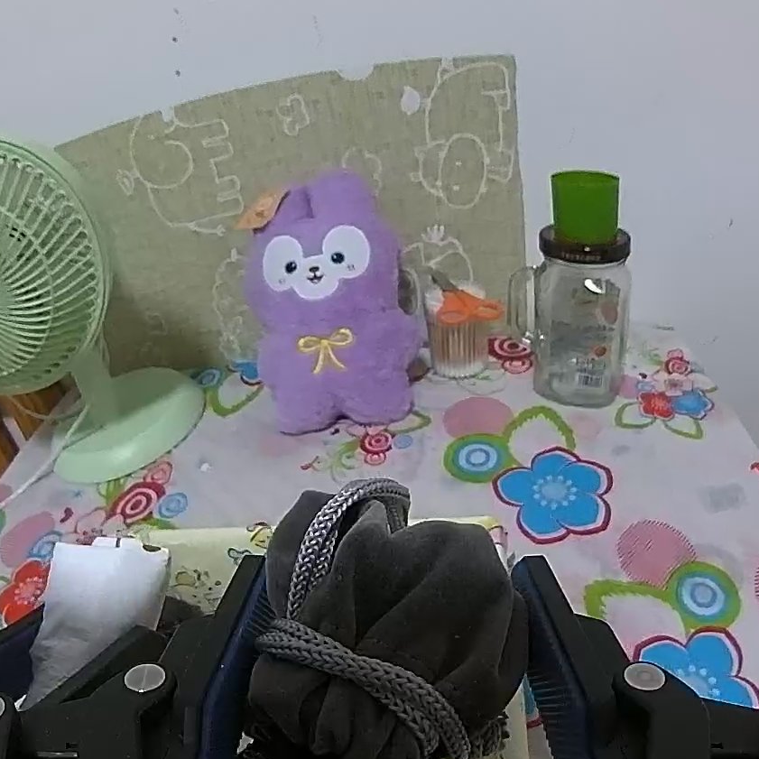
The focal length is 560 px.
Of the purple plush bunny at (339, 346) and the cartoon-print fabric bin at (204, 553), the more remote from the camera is the purple plush bunny.
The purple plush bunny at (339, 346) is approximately 12.0cm in width.
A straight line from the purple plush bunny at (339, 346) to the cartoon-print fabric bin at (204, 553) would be 22.8cm long.
